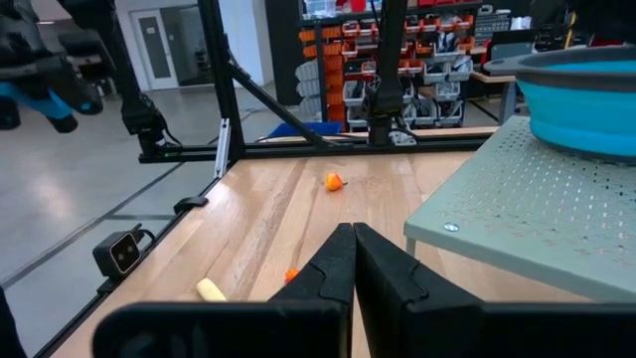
(1) How much more distant than the point at column 507, row 221 is the point at column 19, row 232?
Options: 1.35 meters | 0.88 meters | 2.07 meters
Solution: 2.07 meters
(2) Report the depth value at the point at column 481, row 95.
Options: 3.59 meters | 1.80 meters | 14.28 meters | 7.16 meters
Solution: 3.59 meters
(3) Of the point at column 581, row 117 and the point at column 396, row 138, which lies nearer to the camera?
Options: the point at column 581, row 117 | the point at column 396, row 138
Solution: the point at column 581, row 117
(4) How far does the point at column 96, row 133 lie from the point of view of this shot?
Options: 16.81 meters | 31.74 meters | 4.71 meters | 8.90 meters
Solution: 4.71 meters
(5) How much distance separates the camera from the point at column 349, row 142?
Options: 1.51 meters | 0.81 meters
Solution: 0.81 meters
